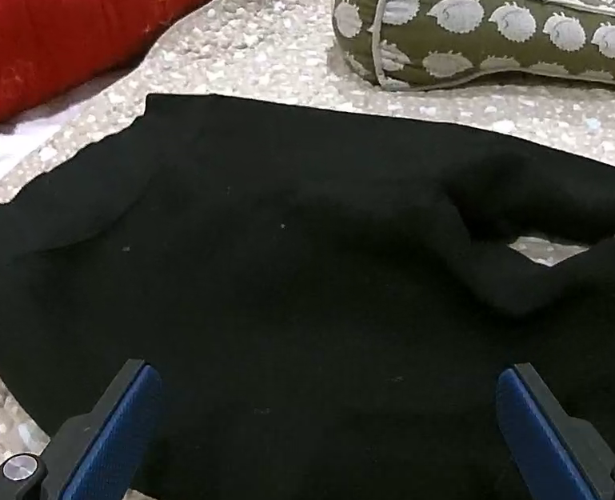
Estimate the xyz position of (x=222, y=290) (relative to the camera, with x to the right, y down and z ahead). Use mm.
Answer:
(-33, 16, 192)

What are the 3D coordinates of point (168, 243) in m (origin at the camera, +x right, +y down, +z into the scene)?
(-0.062, -0.003, 0.213)

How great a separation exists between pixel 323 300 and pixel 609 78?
1.246 ft

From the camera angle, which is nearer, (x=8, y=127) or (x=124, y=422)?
(x=124, y=422)

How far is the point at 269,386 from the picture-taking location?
6.28 inches

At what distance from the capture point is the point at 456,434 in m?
0.14

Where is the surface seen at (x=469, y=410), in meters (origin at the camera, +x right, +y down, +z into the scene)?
(0.052, 0.052, 0.147)

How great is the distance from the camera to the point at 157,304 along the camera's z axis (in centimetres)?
18.9

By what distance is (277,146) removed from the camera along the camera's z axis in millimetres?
279

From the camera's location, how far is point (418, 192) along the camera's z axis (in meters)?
0.19

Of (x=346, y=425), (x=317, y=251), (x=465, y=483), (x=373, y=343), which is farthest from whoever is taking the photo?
(x=317, y=251)

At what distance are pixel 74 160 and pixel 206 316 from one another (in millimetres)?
154

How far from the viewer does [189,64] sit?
43.5 centimetres

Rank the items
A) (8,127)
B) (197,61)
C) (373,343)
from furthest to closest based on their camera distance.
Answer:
(197,61), (8,127), (373,343)

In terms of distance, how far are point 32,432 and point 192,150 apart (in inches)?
7.29

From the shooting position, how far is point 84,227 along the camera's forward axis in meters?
0.22

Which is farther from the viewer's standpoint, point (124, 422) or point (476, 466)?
point (476, 466)

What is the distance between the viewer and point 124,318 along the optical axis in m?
0.18

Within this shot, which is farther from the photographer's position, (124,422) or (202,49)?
(202,49)

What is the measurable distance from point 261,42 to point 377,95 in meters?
0.18

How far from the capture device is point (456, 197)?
19.6cm

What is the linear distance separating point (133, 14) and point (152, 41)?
47 millimetres

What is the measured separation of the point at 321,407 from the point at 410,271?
6.3cm
